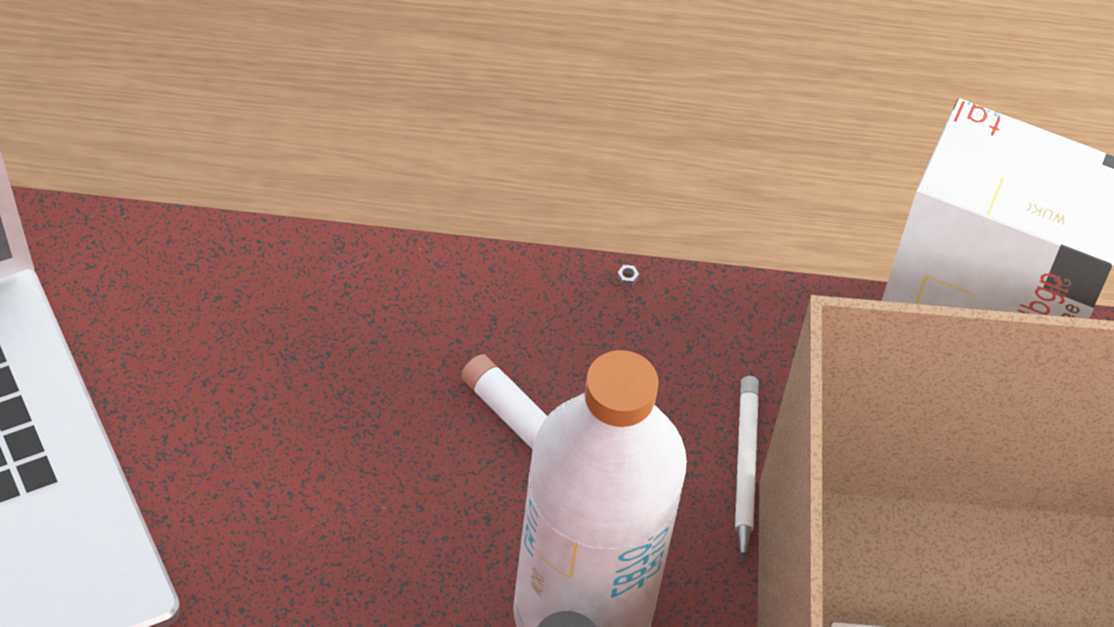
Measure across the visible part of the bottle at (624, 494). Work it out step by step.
True size ≈ 6.6 cm
Edge pixels: (528, 483), (678, 501)
Size in the image = √((678 − 528)² + (501 − 483)²) = 151 px
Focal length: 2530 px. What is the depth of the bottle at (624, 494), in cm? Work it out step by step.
Depth = focal length × true size / size in the image = 2530 × 6.6 / 151 = 110.6 cm
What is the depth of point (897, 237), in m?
2.462
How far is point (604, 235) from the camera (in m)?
2.439
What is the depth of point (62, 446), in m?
1.253
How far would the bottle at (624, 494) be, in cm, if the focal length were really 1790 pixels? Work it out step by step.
Depth = focal length × true size / size in the image = 1790 × 6.6 / 151 = 78.2 cm
